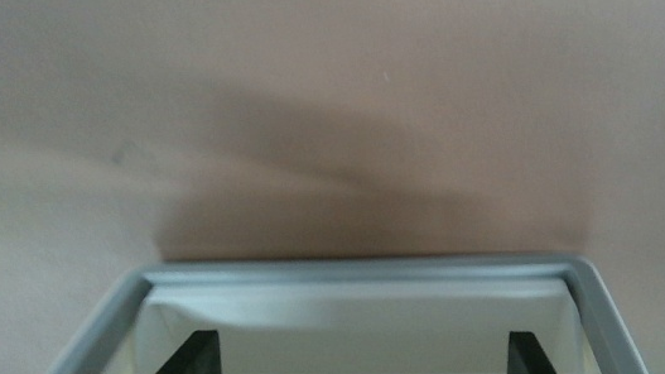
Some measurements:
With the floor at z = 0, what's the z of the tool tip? I'd estimate 4.9 inches.
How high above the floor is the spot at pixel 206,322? It's 1.0 inches up.
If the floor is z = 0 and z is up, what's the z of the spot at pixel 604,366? Its height is 3.0 inches.
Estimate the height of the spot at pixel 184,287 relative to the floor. Its height is 0.7 inches.
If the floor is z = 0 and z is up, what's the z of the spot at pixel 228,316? It's 0.9 inches up.
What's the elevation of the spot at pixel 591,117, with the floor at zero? It's 0.0 inches up.
